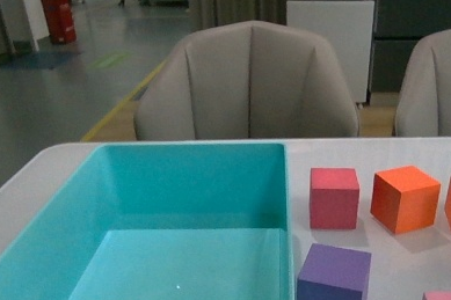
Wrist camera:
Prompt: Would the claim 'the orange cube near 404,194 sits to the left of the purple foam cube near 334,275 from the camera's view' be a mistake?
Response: yes

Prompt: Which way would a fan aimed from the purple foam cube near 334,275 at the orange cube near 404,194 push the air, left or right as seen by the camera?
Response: right

